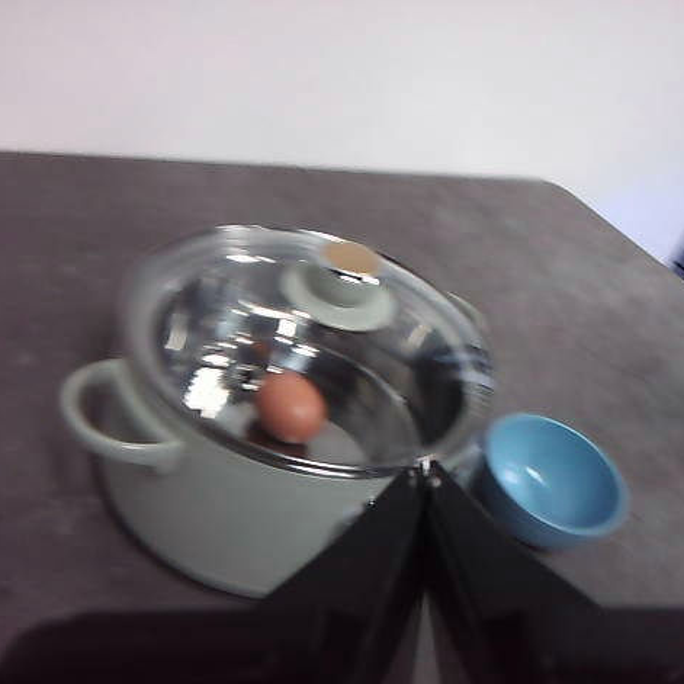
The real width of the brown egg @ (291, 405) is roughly 0.050m.
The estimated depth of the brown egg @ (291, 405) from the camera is 0.467m.
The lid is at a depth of 0.477m.
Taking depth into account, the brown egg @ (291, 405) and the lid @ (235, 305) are 0.084m apart.
